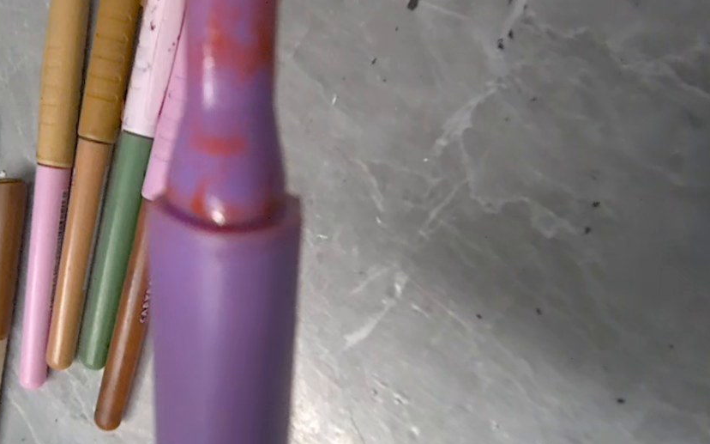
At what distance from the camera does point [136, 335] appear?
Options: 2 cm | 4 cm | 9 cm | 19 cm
19 cm
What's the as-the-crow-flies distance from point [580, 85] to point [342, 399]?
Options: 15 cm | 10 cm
10 cm
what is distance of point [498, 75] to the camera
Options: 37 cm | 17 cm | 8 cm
17 cm
